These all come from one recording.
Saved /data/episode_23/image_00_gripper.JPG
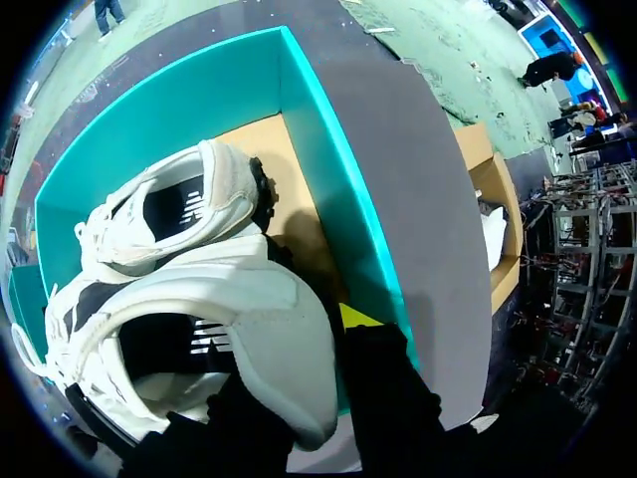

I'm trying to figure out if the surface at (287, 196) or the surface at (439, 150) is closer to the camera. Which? the surface at (287, 196)
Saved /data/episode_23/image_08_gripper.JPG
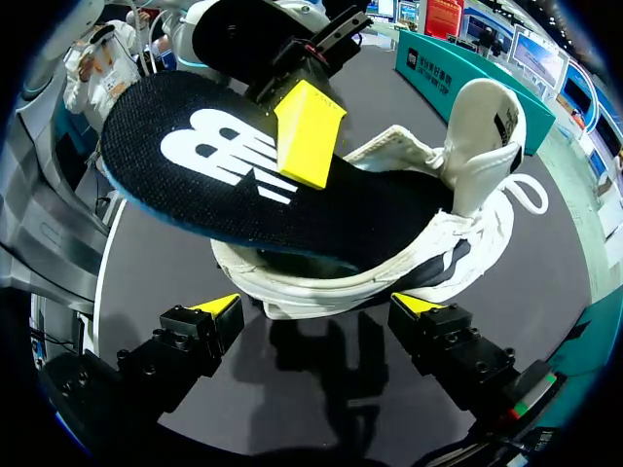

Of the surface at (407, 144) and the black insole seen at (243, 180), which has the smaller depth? the black insole seen at (243, 180)
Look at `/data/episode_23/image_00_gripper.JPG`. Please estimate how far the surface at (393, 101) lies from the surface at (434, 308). 13.0 inches
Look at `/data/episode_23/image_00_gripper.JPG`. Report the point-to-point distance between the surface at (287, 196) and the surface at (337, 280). 4.5 inches
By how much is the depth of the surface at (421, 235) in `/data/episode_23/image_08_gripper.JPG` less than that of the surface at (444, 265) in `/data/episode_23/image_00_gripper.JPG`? 7.8 inches
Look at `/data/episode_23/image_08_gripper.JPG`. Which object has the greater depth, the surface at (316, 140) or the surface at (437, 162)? the surface at (437, 162)
